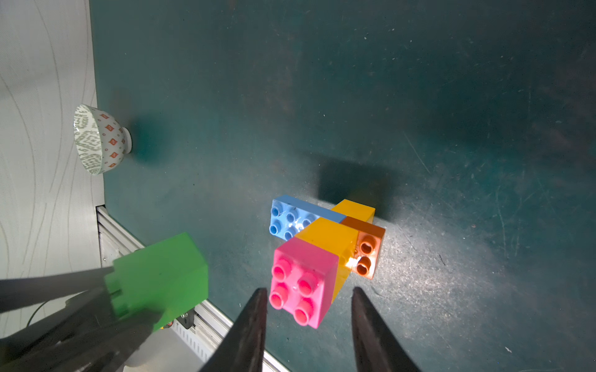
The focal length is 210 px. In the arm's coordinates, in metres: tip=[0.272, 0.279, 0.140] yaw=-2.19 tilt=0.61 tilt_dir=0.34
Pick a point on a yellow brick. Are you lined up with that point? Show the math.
Yellow brick: at (329, 234)
Where the gripper would land if lowered straight down: (316, 286)
Gap right in the picture ≈ -0.009 m, ignoring height (the point only appears right of the landing spot because of the viewpoint)
Gap up in the picture ≈ 0.012 m
Picture right, in the arm's axes = (cos(yaw), sin(yaw)) = (cos(-2.19), sin(-2.19)) = (-0.580, -0.814)
Picture up, in the arm's axes = (-sin(yaw), cos(yaw)) = (0.814, -0.580)
Move = gap right × picture right + gap up × picture up = -0.009 × (-0.580, -0.814) + 0.012 × (0.814, -0.580) = (0.015, 0.000) m
Goal = tip + move = (0.272, 0.279) + (0.015, 0.000) = (0.287, 0.279) m
Length of the move = √(0.015² + 0.000²) = 0.015 m
Lined up (within 0.02 m)? 0.015 < 0.02, so yes
